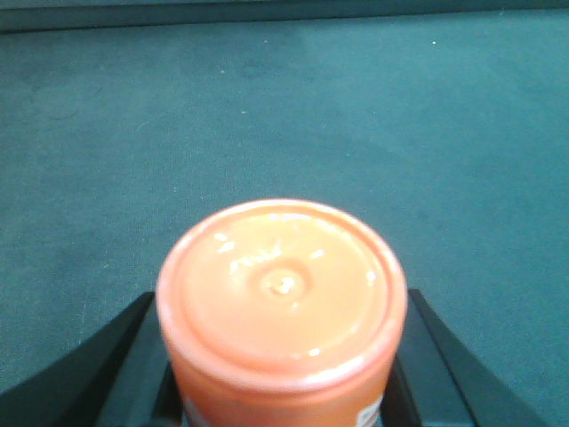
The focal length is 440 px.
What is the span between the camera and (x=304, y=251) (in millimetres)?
90

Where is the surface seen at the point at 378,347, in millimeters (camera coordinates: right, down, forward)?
(17, 25, 73)

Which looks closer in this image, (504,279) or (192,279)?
(192,279)

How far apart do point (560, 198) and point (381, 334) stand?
597 mm

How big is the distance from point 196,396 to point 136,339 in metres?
0.021

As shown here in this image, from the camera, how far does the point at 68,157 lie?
0.580m

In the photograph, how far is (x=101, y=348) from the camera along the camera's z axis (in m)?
0.084

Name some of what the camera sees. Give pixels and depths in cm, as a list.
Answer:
- orange cylinder (283, 285): 8.3 cm

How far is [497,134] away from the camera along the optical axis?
64.8 cm

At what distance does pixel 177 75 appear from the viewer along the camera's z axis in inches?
28.37

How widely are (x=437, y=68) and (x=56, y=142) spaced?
62.4 cm

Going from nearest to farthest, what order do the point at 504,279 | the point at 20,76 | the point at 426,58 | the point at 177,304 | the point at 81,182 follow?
1. the point at 177,304
2. the point at 504,279
3. the point at 81,182
4. the point at 20,76
5. the point at 426,58

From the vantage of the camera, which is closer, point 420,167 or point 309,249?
point 309,249

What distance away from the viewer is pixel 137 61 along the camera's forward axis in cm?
74.2

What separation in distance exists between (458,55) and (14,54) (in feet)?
2.549

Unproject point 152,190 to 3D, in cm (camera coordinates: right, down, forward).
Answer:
(-15.2, -0.4, 54.4)

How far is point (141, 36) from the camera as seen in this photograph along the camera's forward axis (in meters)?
0.796

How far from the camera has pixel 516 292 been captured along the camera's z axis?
0.464m
